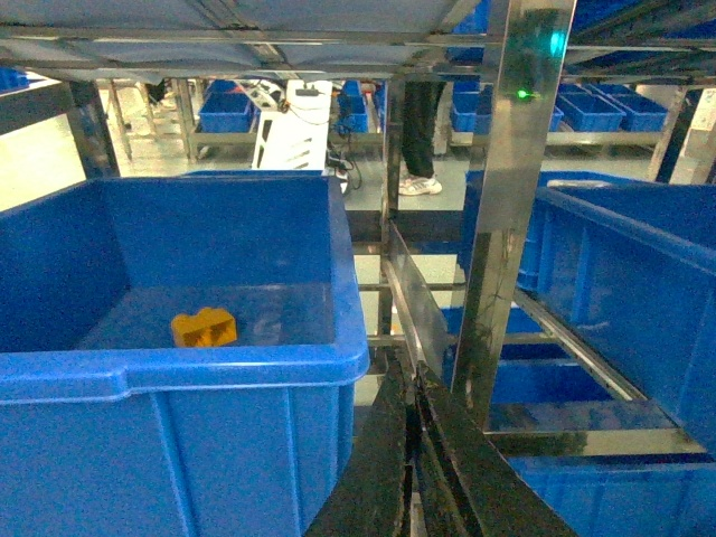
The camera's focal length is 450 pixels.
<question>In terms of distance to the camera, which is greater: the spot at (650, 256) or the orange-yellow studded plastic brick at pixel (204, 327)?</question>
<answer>The orange-yellow studded plastic brick at pixel (204, 327).</answer>
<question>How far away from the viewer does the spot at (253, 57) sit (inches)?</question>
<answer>24.2 inches.</answer>
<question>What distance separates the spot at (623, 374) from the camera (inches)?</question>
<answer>20.1 inches.</answer>
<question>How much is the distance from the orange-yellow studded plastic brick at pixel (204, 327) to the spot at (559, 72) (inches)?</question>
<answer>17.1 inches.</answer>
